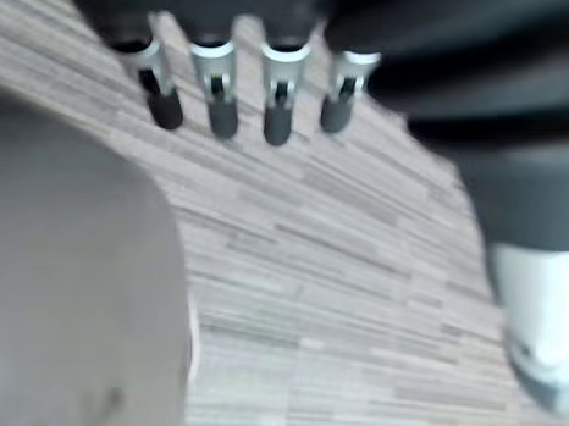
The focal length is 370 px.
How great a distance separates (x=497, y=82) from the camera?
0.234ft

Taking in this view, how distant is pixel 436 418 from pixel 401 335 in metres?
0.263

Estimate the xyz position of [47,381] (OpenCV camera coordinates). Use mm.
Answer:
(-53, 37, 79)

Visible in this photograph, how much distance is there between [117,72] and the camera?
0.638 metres

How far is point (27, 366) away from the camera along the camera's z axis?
7.6 centimetres

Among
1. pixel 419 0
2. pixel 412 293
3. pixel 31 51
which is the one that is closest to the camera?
pixel 419 0

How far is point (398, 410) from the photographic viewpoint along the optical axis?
36.41 inches

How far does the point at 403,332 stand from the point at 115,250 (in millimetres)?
986

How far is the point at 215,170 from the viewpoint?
72.3 centimetres

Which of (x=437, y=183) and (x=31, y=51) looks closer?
(x=31, y=51)

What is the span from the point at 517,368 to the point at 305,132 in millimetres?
732

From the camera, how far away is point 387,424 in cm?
89.6

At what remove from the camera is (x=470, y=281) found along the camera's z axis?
1194mm

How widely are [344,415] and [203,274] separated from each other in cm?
47.1

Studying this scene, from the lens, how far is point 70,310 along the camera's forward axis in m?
0.089

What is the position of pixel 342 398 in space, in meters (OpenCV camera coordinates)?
(0.130, 0.419, 0.827)

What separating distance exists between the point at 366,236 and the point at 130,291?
874 mm

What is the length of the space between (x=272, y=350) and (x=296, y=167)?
15.72 inches

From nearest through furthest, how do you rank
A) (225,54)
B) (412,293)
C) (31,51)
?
(225,54), (31,51), (412,293)

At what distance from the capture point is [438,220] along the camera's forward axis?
1.138 meters

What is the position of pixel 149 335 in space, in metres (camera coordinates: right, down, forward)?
(-0.044, 0.039, 0.117)

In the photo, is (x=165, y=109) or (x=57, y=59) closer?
(x=165, y=109)

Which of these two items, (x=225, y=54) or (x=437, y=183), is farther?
(x=437, y=183)
